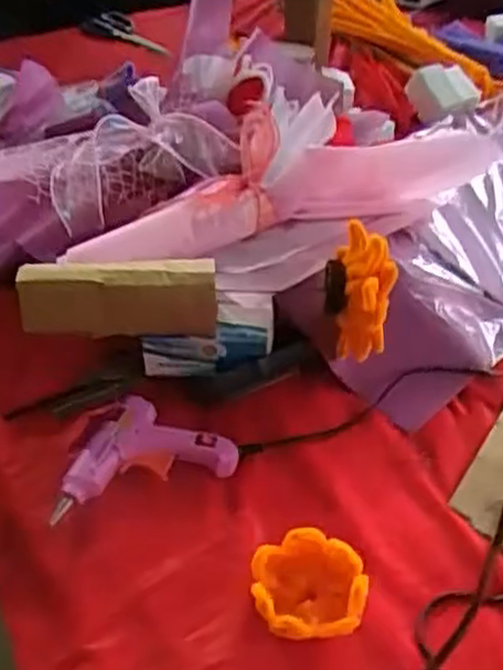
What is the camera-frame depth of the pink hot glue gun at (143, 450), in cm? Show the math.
Edge pixels: (51, 513), (239, 461)
Real size across the line of sight ≈ 14.9 cm
Apparent size = √((239 - 51)² + (513 - 461)²) = 195 px
Focal length ≈ 780 px
Depth = focal length · real size / apparent size = 780 · 14.9 / 195 = 59.6 cm
